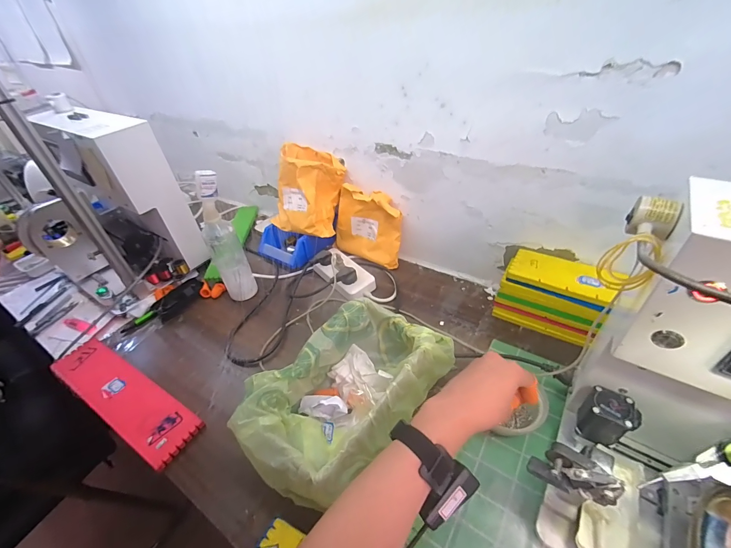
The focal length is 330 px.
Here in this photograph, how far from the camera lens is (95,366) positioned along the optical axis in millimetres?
594

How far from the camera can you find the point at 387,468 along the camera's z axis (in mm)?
315

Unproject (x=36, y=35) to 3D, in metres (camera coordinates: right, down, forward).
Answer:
(-1.144, -0.832, 1.130)

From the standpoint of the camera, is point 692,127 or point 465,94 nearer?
point 692,127

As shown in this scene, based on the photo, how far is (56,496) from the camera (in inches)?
26.82

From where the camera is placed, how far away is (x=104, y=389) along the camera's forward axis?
0.548 meters

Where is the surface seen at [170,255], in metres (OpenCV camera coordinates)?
(-0.476, -0.047, 0.795)

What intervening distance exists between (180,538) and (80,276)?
797 millimetres

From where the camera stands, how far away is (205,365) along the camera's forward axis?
59.1 cm

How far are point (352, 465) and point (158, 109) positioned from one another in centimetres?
116.7

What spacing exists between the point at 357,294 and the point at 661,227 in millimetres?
486

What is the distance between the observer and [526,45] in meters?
0.439

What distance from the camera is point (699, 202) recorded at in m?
0.265

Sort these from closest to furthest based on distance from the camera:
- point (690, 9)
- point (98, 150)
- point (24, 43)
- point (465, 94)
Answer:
point (690, 9) < point (465, 94) < point (98, 150) < point (24, 43)

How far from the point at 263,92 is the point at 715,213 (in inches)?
31.24

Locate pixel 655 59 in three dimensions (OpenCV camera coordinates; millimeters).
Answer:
(345, -256, 387)

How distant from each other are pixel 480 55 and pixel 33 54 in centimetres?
160.0

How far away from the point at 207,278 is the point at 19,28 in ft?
4.174

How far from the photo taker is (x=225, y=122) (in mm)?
863

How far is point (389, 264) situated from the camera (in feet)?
2.442

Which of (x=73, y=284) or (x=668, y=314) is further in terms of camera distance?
(x=73, y=284)

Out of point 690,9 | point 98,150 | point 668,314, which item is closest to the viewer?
point 668,314

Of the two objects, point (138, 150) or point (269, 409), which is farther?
point (138, 150)
